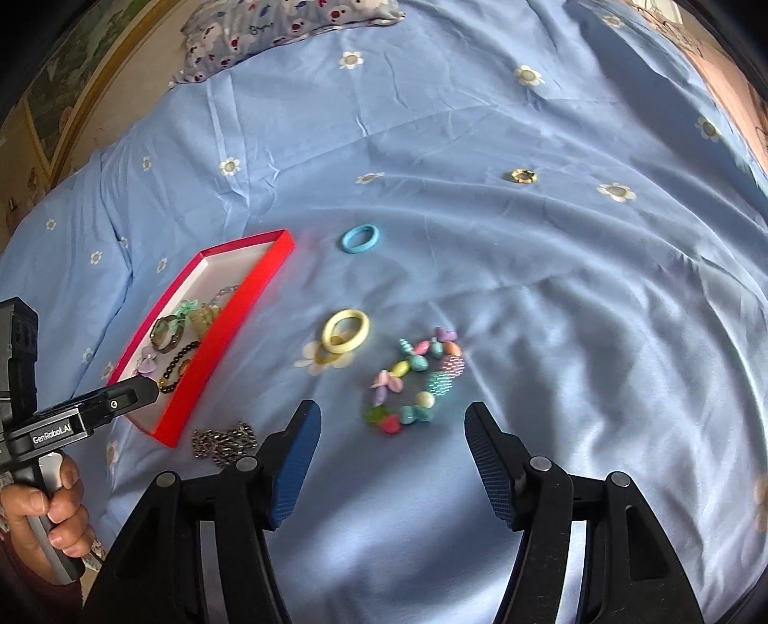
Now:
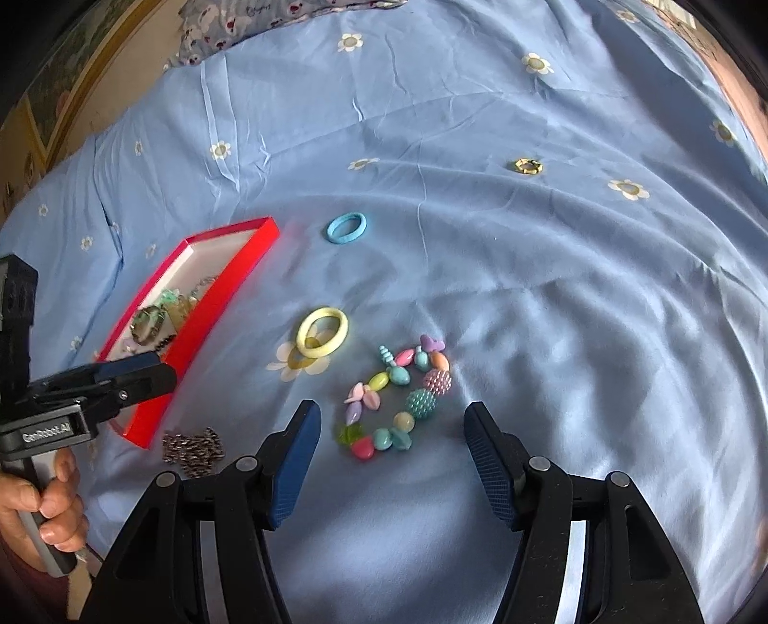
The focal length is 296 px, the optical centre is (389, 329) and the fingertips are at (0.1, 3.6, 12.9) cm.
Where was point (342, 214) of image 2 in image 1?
[355, 226]
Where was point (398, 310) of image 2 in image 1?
[413, 309]
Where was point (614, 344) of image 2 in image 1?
[602, 328]
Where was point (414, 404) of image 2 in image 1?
[433, 384]
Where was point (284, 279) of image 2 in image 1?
[304, 287]
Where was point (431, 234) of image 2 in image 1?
[438, 243]
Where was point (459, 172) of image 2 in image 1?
[460, 185]
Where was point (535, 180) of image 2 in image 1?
[530, 189]
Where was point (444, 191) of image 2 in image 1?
[448, 202]
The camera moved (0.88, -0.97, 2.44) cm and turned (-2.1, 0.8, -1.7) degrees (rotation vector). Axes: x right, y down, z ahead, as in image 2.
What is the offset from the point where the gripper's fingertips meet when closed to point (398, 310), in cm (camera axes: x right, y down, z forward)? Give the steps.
In image 1: (413, 309)
Lens distortion: small
With the camera's turn undone = (413, 309) rotated by (2.1, -0.8, 1.7) degrees = (410, 299)
Parallax in x = 410 − 398 = 12 px
Pixels from centre = 410 − 389 = 21 px
Depth = (focal length × move right − pixels from centre × move ahead) ÷ parallax = (296 × 0.88 − 21 × 2.44) ÷ 12 = (260.48 − 51.24) ÷ 12 = 209.24 ÷ 12 = 17.4 cm
Right of the camera = (x − centre x) × depth ÷ focal length = (398 − 389) × 17.4 ÷ 296 = 0.5 cm
Down from the camera = (y − centre y) × depth ÷ focal length = (310 − 329) × 17.4 ÷ 296 = -1.1 cm
Offset = (right, down, depth) − fingertips = (0.5, -1.1, 17.4) − (0.1, 3.6, 12.9) = (0.4, -4.7, 4.5) cm
Between the fingers? no
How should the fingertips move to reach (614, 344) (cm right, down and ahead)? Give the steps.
In image 1: (602, 328)
Lens distortion: too large to triangulate
Depth ≈ 11.6 cm
Right of the camera ≈ 11.2 cm
Down from the camera ≈ 0.7 cm
Offset = (right, down, depth) − fingertips = (11.2, 0.7, 11.6) − (0.1, 3.6, 12.9) = (11.1, -2.9, -1.3) cm
Between the fingers? no
